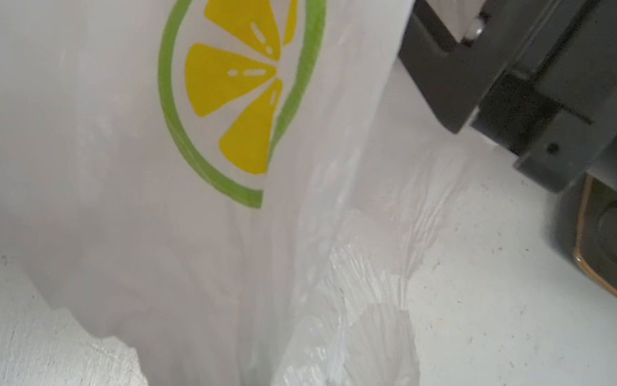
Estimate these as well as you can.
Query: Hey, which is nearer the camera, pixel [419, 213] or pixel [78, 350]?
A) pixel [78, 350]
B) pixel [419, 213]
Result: A
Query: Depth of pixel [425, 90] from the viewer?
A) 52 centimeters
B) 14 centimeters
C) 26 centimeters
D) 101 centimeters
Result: B
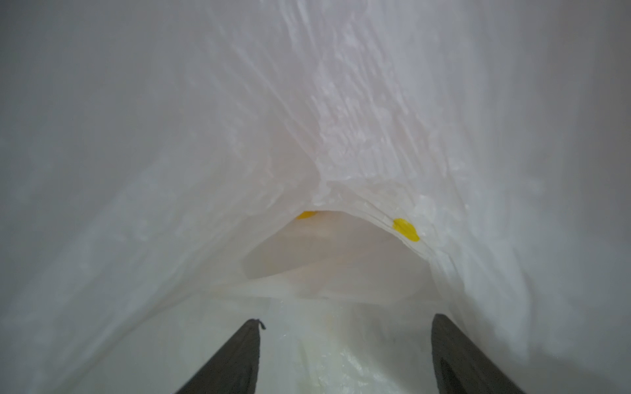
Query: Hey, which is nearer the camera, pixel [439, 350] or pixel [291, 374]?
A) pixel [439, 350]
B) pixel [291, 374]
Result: A
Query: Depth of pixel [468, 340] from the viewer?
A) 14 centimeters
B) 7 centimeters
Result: B
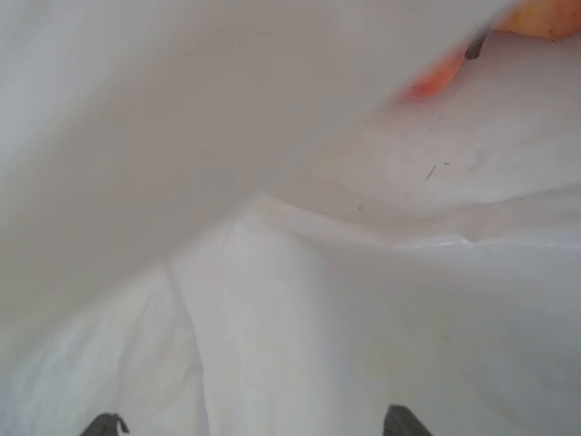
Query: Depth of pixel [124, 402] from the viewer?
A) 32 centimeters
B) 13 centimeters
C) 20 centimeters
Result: C
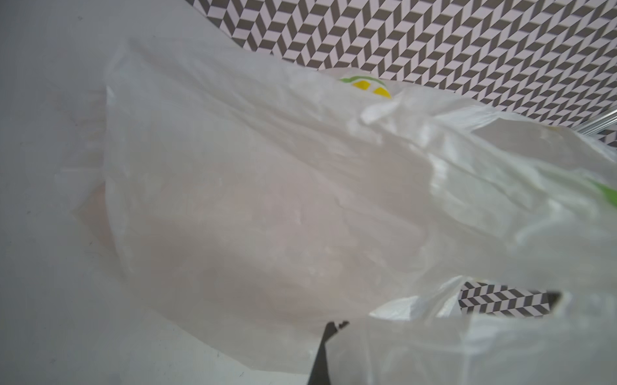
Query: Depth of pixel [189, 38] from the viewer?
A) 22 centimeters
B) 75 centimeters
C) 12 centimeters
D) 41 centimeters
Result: D
